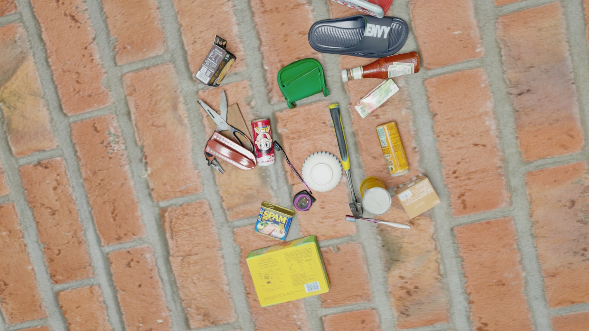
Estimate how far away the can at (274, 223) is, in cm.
122.7
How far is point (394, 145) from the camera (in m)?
1.129
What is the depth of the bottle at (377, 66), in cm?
113.4
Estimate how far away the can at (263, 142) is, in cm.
120.0
